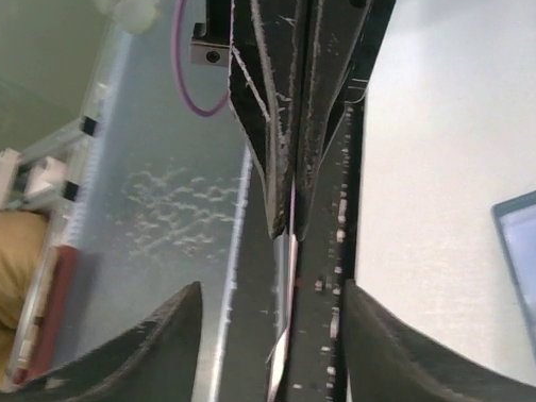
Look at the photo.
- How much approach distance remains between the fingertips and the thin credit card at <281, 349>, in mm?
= 92
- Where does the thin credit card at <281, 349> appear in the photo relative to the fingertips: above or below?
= below
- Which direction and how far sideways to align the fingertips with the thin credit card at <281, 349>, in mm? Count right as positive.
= 6
